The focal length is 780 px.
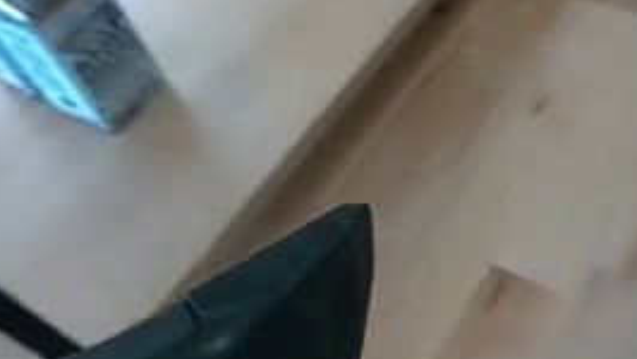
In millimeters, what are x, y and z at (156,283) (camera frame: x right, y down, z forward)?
(-65, 43, 352)

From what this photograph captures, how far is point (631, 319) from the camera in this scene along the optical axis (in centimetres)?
32.2

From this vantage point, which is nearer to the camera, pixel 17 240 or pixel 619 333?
pixel 619 333

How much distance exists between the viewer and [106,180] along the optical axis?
395 mm

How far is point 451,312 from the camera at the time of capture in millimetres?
351

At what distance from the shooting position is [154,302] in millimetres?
347

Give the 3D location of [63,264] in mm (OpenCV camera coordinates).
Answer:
(-108, 36, 374)

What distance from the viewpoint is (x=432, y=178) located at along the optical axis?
1.298 feet

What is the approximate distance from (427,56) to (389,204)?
0.102m

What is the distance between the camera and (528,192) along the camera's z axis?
374mm

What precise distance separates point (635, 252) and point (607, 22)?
0.497 feet

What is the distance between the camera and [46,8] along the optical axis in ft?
1.168

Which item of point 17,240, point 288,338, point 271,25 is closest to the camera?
point 288,338

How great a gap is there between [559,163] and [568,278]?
64 millimetres

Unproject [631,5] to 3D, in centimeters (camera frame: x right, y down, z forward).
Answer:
(18.2, -10.1, 42.4)

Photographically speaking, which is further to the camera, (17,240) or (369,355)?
(17,240)

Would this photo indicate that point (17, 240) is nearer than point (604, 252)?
No

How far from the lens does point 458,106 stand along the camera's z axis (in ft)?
1.372

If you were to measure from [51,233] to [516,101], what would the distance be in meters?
0.233

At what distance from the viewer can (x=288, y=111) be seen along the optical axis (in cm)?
38.8

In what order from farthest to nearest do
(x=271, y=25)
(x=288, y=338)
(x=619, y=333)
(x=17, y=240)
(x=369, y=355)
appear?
1. (x=271, y=25)
2. (x=17, y=240)
3. (x=369, y=355)
4. (x=619, y=333)
5. (x=288, y=338)

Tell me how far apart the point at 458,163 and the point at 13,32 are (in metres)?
0.213

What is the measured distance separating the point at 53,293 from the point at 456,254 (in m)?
0.175
